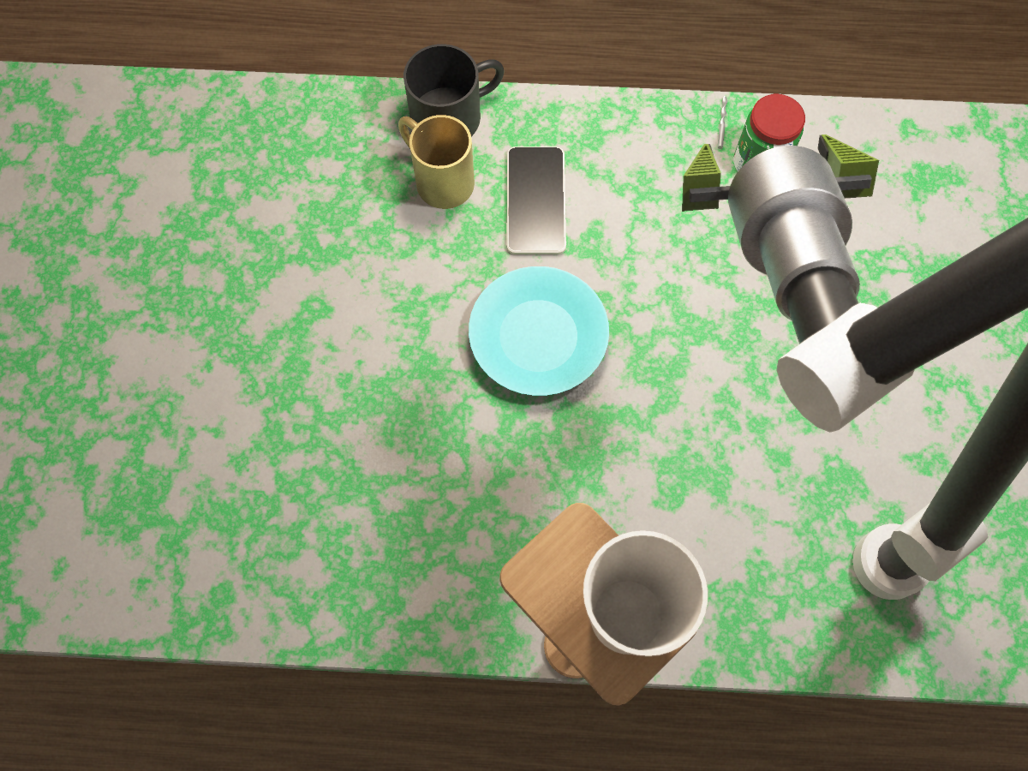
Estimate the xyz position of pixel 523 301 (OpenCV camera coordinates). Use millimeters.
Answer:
(11, -96, 1186)

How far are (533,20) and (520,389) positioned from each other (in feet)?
4.085

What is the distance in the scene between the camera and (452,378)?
3.802 feet

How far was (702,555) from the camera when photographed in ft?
3.577

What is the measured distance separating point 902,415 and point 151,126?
0.947 meters

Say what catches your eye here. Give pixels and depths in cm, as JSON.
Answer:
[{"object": "mug", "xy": [440, 149], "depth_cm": 123.2}]

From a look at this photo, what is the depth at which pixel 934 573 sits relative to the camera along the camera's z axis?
3.067ft

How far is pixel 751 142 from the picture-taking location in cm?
117.9

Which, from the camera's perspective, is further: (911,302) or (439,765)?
(439,765)

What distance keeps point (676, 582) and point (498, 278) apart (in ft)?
1.793

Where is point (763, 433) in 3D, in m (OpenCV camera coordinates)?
(0.273, 0.052, 1.136)

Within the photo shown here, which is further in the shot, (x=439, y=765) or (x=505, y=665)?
(x=439, y=765)

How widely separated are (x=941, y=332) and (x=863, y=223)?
682 mm

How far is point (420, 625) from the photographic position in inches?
41.95

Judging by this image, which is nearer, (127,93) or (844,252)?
(844,252)

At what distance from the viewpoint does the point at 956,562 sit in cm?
93.4

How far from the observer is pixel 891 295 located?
1193 mm

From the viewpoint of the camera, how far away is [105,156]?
125.8 cm
